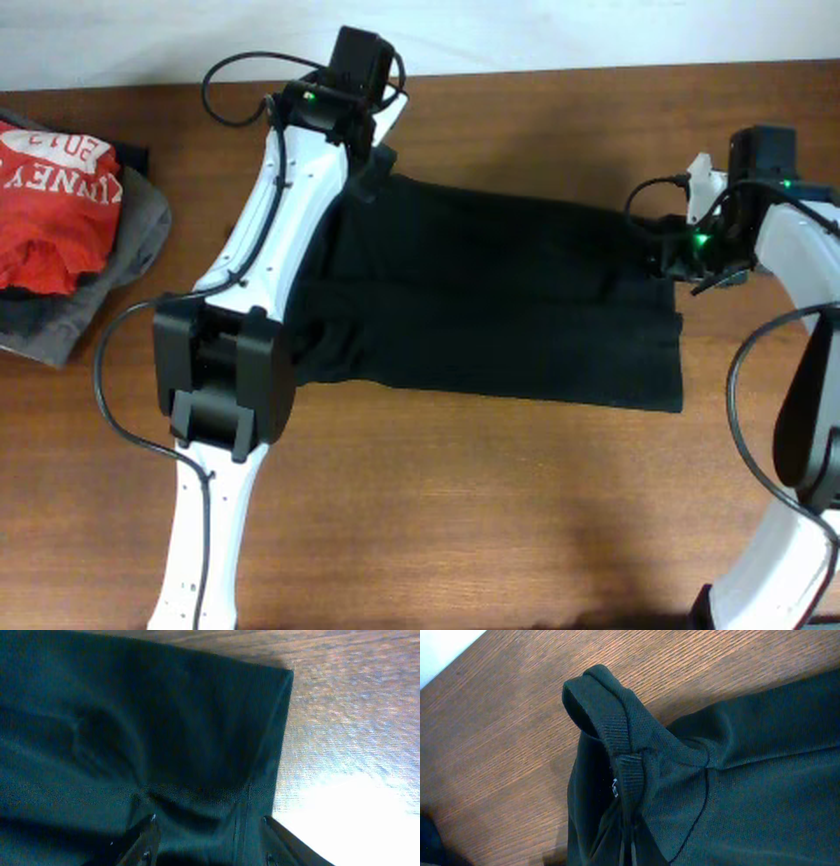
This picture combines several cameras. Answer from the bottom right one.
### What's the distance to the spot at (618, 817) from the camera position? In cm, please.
8.6 cm

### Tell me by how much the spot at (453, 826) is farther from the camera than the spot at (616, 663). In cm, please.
7.1 cm

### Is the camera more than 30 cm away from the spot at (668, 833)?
no

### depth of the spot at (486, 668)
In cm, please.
21.8 cm

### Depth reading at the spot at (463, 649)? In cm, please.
22.3 cm

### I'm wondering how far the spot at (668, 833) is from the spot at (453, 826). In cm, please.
26.1 cm

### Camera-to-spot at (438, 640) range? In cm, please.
20.3 cm

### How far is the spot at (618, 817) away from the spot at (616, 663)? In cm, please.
13.8 cm

